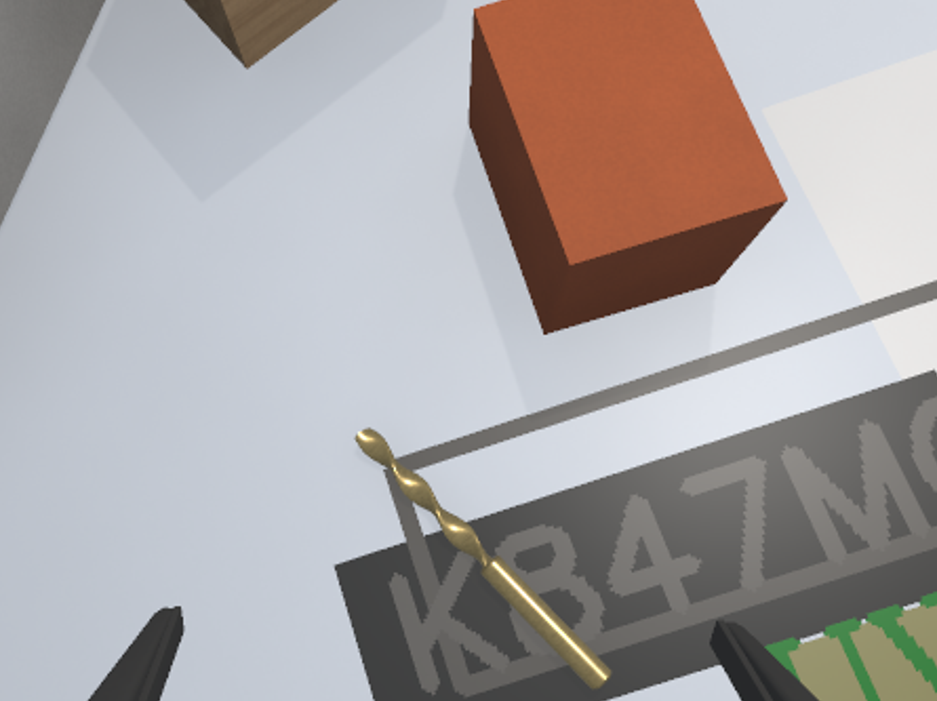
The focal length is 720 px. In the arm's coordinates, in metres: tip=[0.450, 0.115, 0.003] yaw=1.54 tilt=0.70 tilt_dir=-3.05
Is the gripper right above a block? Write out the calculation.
Block: at (615, 142)
Where the gripper would land, going straight down: (447, 616)
Error right in the picture ~ 0.027 m
Error up in the picture ~ 0.076 m
Picture right, in the arm's axes = (cos(yaw), sin(yaw)) = (cos(1.54), sin(1.54)) = (0.031, 1.000)
Picture up, in the arm's axes = (-sin(yaw), cos(yaw)) = (-1.000, 0.031)
Move = error right * picture right + error up * picture up = 0.027 * (0.031, 1.000) + 0.076 * (-1.000, 0.031) = (-0.075, 0.029) m
Goal = tip + move = (0.450, 0.115) + (-0.075, 0.029) = (0.375, 0.144) m
Distance to move = sqrt((-0.075)**2 + 0.029**2) = 0.080 m
Lined up (within 0.02 m)? 0.080 >= 0.02, so no
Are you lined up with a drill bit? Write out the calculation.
Drill bit: at (491, 567)
Where the gripper would land, going straight down: (447, 616)
Error right in the picture ~ 0.008 m
Error up in the picture ~ 0.008 m
Picture right, in the arm's axes = (cos(yaw), sin(yaw)) = (cos(1.54), sin(1.54)) = (0.031, 1.000)
Picture up, in the arm's axes = (-sin(yaw), cos(yaw)) = (-1.000, 0.031)
Move = error right * picture right + error up * picture up = 0.008 * (0.031, 1.000) + 0.008 * (-1.000, 0.031) = (-0.008, 0.008) m
Goal = tip + move = (0.450, 0.115) + (-0.008, 0.008) = (0.442, 0.123) m
Distance to move = sqrt((-0.008)**2 + 0.008**2) = 0.011 m
Lined up (within 0.02 m)? 0.011 < 0.02, so yes
